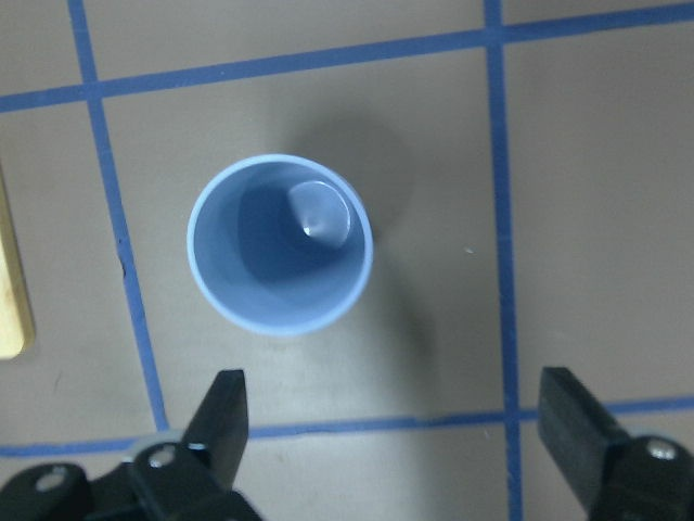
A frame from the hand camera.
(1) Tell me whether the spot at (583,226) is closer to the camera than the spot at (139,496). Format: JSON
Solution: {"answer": false}
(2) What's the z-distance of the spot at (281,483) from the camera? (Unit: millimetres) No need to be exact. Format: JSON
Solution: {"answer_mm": 332}
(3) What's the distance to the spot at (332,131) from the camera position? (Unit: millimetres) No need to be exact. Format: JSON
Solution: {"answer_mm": 296}
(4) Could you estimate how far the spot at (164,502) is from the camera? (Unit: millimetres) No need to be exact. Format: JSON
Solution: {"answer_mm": 87}
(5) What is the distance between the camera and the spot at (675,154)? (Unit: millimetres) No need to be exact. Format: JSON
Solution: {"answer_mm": 287}
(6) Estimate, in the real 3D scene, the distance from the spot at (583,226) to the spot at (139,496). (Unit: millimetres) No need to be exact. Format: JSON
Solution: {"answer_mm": 276}
